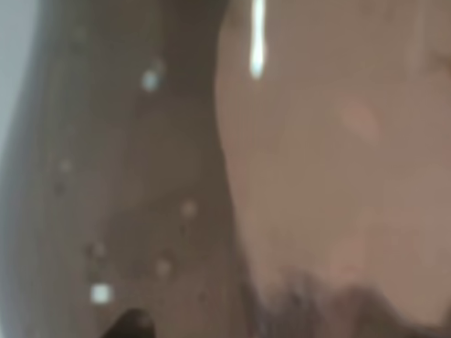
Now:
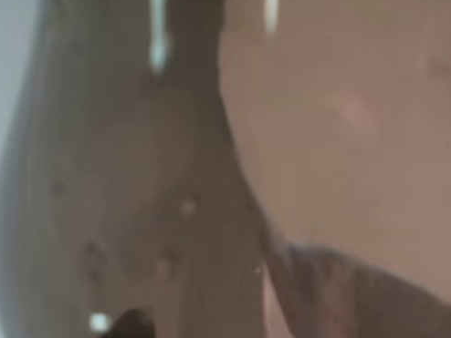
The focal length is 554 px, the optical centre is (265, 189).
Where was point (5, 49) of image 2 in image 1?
[8, 26]
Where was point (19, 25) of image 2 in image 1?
[24, 4]
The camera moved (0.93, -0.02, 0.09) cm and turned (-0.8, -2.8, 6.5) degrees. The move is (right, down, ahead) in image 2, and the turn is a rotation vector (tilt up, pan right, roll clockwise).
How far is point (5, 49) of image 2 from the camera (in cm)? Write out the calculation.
Match in image 1: (8, 26)
Lens distortion: small
Without the rotation = (8, 26) rotated by (0.8, 2.8, -6.5) degrees = (22, 49)
Parallax in x = 22 - 5 = 17 px
Pixels from centre = 22 - 265 = -243 px
Depth = (focal length * move right - pixels from centre * move ahead) / parallax = (554 * 0.93 - (-243) * 0.09) / 17 = (515.22 - (-21.87)) / 17 = 537.09 / 17 = 31.6 cm
